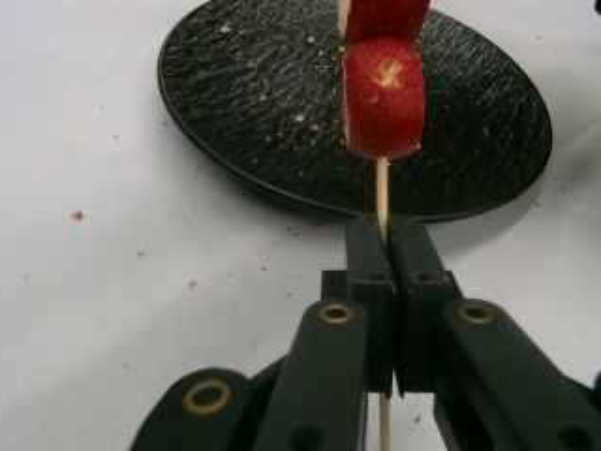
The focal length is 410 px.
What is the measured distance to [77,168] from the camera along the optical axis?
0.186 meters

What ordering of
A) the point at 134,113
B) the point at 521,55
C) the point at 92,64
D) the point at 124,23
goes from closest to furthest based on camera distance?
the point at 134,113 < the point at 92,64 < the point at 124,23 < the point at 521,55

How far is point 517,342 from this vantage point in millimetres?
60

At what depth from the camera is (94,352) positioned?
0.138 m

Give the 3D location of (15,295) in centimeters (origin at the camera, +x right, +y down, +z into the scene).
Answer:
(-9.6, 2.4, 14.8)

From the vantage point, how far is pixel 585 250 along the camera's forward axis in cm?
18.3

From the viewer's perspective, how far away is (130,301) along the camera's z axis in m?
0.150

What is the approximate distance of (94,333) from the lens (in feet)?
0.467

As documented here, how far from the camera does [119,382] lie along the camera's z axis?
0.437 ft

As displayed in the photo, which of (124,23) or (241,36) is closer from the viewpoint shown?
(241,36)

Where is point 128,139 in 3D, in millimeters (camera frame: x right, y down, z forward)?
(-80, -40, 200)

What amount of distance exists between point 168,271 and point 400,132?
0.348ft

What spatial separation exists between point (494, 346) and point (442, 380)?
0.65 inches

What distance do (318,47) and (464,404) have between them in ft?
0.759

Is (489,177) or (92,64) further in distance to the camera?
(92,64)

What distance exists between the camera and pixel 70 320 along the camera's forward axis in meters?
0.145

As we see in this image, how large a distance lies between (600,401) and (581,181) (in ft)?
0.674

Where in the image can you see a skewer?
[380,192]
